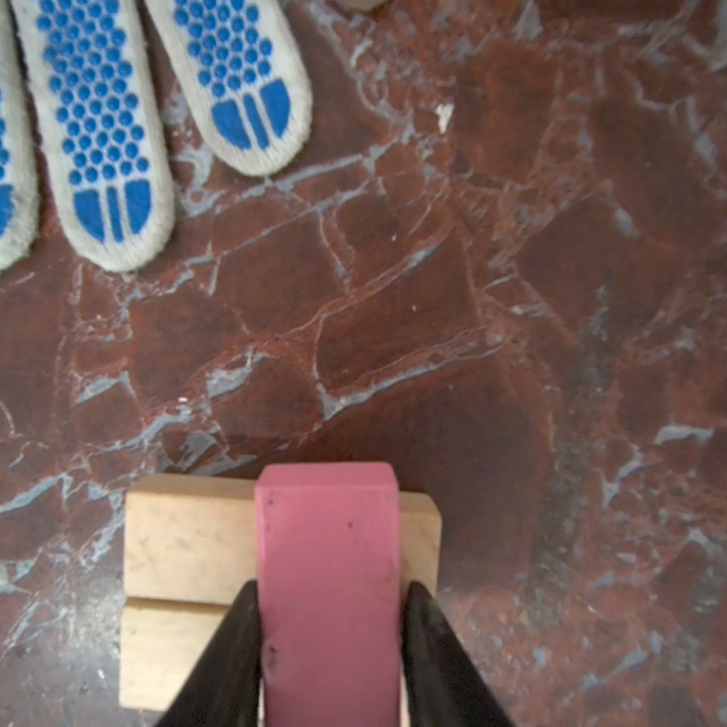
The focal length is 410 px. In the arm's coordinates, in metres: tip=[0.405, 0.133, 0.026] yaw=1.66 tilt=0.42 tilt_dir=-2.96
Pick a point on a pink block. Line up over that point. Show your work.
Pink block: at (328, 567)
Going straight down, the gripper lands at: (323, 601)
Offset right in the picture ~ 0.001 m
Offset up in the picture ~ 0.013 m
Picture right, in the arm's axes = (cos(yaw), sin(yaw)) = (cos(1.66), sin(1.66)) = (-0.089, 0.996)
Picture up, in the arm's axes = (-sin(yaw), cos(yaw)) = (-0.996, -0.089)
Move = offset right * picture right + offset up * picture up = 0.001 * (-0.089, 0.996) + 0.013 * (-0.996, -0.089) = (-0.013, 0.000) m
Target = tip + move = (0.405, 0.133) + (-0.013, 0.000) = (0.392, 0.133) m
Length of the move = sqrt((-0.013)**2 + 0.000**2) = 0.013 m
Lined up before the move (within 0.02 m)? 0.013 < 0.02, so yes
